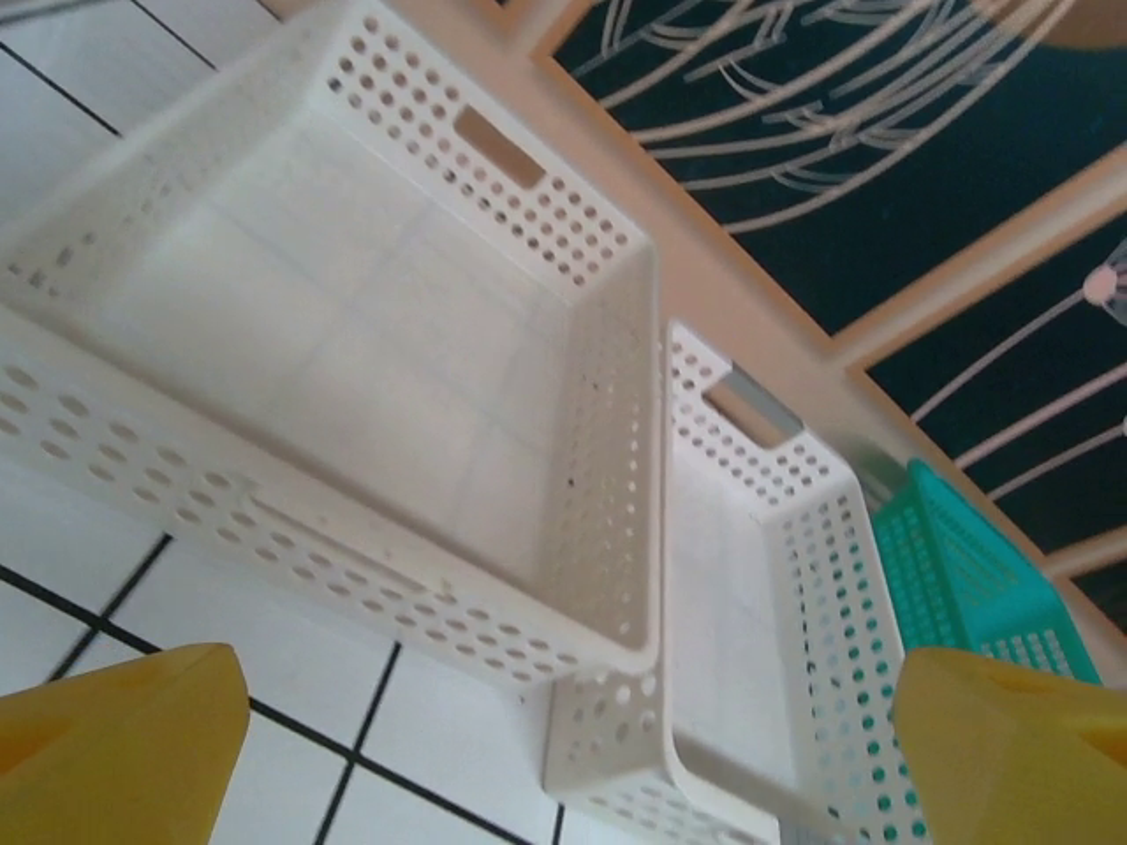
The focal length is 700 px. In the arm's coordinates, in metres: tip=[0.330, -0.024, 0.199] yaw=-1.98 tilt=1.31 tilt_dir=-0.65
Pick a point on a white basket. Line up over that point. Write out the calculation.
White basket: pixel (266, 530)
Where the gripper would land: below the image
Gap right in the image ~ -0.009 m
Gap up in the image ~ 0.098 m
Image right, in the arm's axes = (cos(yaw), sin(yaw)) = (cos(-1.98), sin(-1.98)) = (-0.398, -0.917)
Image up, in the arm's axes = (-sin(yaw), cos(yaw)) = (0.917, -0.398)
Move = gap right * image right + gap up * image up = -0.009 * (-0.398, -0.917) + 0.098 * (0.917, -0.398) = (0.093, -0.031) m
Target = tip + move = (0.330, -0.024) + (0.093, -0.031) = (0.423, -0.055) m
Length of the move = sqrt(0.093**2 + (-0.031)**2) = 0.098 m
Lined up before the move (within 0.02 m)? 0.098 >= 0.02, so no
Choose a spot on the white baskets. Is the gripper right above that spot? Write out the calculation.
White baskets: pixel (354, 352)
Where the gripper would land: below the image
Gap right in the image ~ 0.012 m
Gap up in the image ~ 0.236 m
Image right, in the arm's axes = (cos(yaw), sin(yaw)) = (cos(-1.98), sin(-1.98)) = (-0.398, -0.917)
Image up, in the arm's axes = (-sin(yaw), cos(yaw)) = (0.917, -0.398)
Move = gap right * image right + gap up * image up = 0.012 * (-0.398, -0.917) + 0.236 * (0.917, -0.398) = (0.212, -0.105) m
Target = tip + move = (0.330, -0.024) + (0.212, -0.105) = (0.542, -0.129) m
Length of the move = sqrt(0.212**2 + (-0.105)**2) = 0.237 m
Lined up (within 0.02 m)? 0.237 >= 0.02, so no
